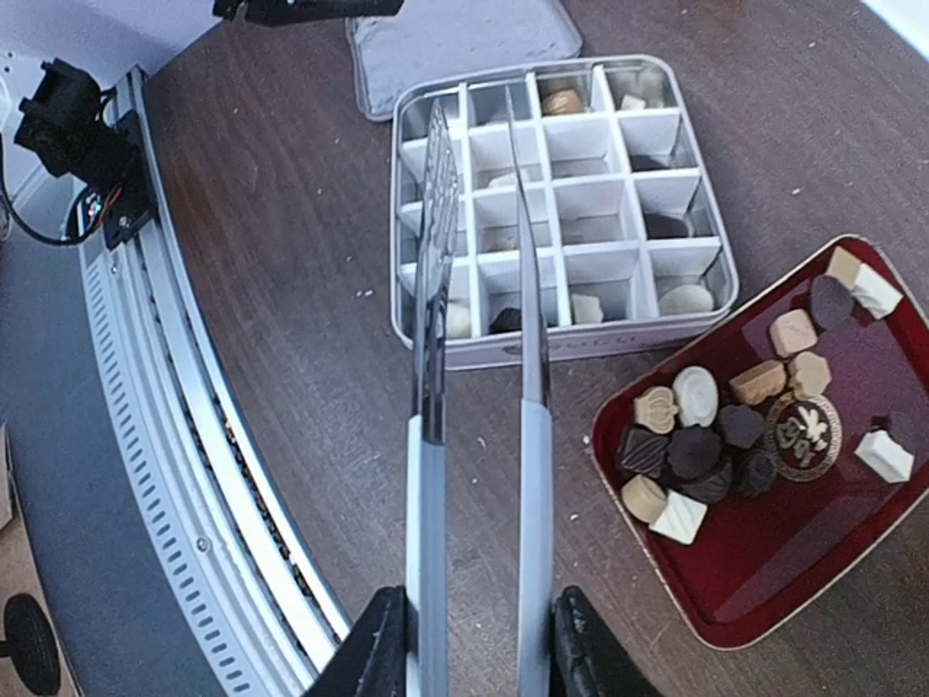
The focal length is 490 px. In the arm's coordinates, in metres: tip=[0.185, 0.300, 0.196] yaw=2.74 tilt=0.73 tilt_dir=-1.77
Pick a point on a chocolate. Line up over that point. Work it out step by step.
Chocolate: at (694, 449)
Where the gripper would land: (479, 608)
Offset right in the image ~ 0.088 m
Offset up in the image ~ 0.041 m
Image right, in the arm's axes = (cos(yaw), sin(yaw)) = (cos(2.74), sin(2.74)) = (-0.920, 0.391)
Image up, in the arm's axes = (-sin(yaw), cos(yaw)) = (-0.391, -0.920)
Move = offset right * image right + offset up * image up = 0.088 * (-0.920, 0.391) + 0.041 * (-0.391, -0.920) = (-0.097, -0.003) m
New position = tip + move = (0.185, 0.300) + (-0.097, -0.003) = (0.088, 0.297) m
Length of the move = sqrt((-0.097)**2 + (-0.003)**2) = 0.097 m
Lined up to begin with (within 0.02 m)? 0.097 >= 0.02, so no
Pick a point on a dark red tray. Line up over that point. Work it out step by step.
Dark red tray: at (762, 555)
Where the gripper would land: (479, 608)
Offset right in the image ~ 0.134 m
Offset up in the image ~ -0.026 m (measured in the arm's xy plane; from this camera angle, the point appears above the landing spot)
Image right, in the arm's axes = (cos(yaw), sin(yaw)) = (cos(2.74), sin(2.74)) = (-0.920, 0.391)
Image up, in the arm's axes = (-sin(yaw), cos(yaw)) = (-0.391, -0.920)
Move = offset right * image right + offset up * image up = 0.134 * (-0.920, 0.391) + (-0.026) * (-0.391, -0.920) = (-0.113, 0.076) m
New position = tip + move = (0.185, 0.300) + (-0.113, 0.076) = (0.072, 0.376) m
Length of the move = sqrt((-0.113)**2 + 0.076**2) = 0.136 m
Lined up to begin with (within 0.02 m)? 0.136 >= 0.02, so no
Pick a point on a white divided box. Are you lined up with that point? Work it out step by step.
White divided box: at (627, 224)
Where the gripper would land: (479, 608)
Offset right in the image ~ 0.062 m
Offset up in the image ~ 0.166 m
Image right, in the arm's axes = (cos(yaw), sin(yaw)) = (cos(2.74), sin(2.74)) = (-0.920, 0.391)
Image up, in the arm's axes = (-sin(yaw), cos(yaw)) = (-0.391, -0.920)
Move = offset right * image right + offset up * image up = 0.062 * (-0.920, 0.391) + 0.166 * (-0.391, -0.920) = (-0.122, -0.128) m
New position = tip + move = (0.185, 0.300) + (-0.122, -0.128) = (0.063, 0.172) m
Length of the move = sqrt((-0.122)**2 + (-0.128)**2) = 0.177 m
Lined up (within 0.02 m)? 0.177 >= 0.02, so no
